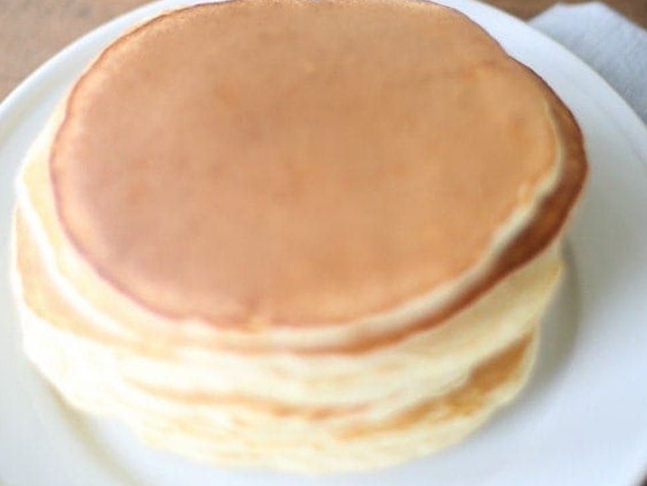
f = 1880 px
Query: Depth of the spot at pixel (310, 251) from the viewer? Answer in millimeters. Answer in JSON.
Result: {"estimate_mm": 464}
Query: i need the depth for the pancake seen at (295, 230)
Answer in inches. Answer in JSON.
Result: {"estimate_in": 18.4}
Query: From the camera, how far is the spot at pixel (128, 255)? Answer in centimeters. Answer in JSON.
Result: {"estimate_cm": 46.7}
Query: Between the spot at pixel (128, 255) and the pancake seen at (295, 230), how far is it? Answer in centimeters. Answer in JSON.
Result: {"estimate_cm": 4.2}
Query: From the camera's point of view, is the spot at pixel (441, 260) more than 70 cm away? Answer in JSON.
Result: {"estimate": false}
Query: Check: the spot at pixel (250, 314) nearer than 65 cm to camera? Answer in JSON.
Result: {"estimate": true}
